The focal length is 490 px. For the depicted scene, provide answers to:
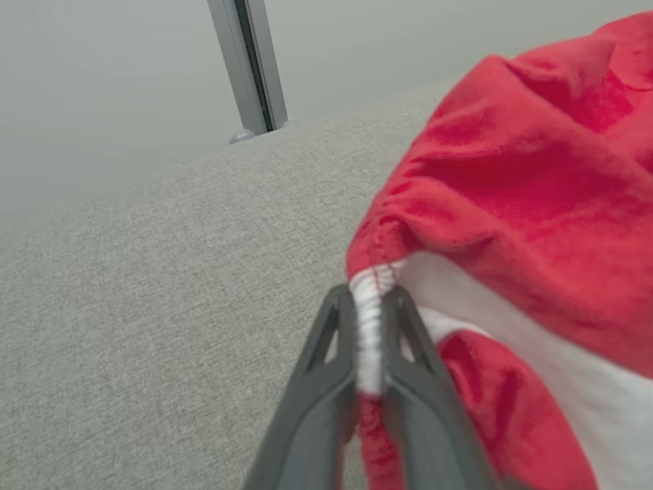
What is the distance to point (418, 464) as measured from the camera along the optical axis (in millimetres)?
64

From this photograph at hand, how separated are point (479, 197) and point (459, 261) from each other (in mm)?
17

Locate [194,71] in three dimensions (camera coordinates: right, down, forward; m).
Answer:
(-0.159, -0.212, 0.622)

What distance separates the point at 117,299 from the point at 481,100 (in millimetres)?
190

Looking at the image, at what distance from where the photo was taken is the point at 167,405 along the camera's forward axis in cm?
17.7

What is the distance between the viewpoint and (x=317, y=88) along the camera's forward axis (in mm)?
675

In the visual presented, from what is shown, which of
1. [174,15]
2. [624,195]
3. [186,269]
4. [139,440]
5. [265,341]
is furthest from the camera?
[174,15]

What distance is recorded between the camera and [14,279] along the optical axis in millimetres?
262

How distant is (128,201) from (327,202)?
0.137 m

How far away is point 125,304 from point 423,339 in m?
0.177

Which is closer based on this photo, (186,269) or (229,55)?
(186,269)

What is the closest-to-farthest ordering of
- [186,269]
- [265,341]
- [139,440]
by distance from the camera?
1. [139,440]
2. [265,341]
3. [186,269]

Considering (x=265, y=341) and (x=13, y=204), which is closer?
(x=265, y=341)

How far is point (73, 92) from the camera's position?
22.95 inches

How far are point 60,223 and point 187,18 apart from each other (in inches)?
14.78

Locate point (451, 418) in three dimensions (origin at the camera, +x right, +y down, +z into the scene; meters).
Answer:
(0.018, 0.025, 0.068)

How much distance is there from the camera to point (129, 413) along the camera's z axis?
17.7cm

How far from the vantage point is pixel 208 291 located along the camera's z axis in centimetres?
22.2

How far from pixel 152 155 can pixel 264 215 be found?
44.3 cm

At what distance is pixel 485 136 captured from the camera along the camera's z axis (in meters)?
0.099

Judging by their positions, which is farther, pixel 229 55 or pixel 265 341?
pixel 229 55

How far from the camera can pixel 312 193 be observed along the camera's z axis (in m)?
0.275

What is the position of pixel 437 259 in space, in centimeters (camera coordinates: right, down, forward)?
(2.2, 0.3, 9.5)
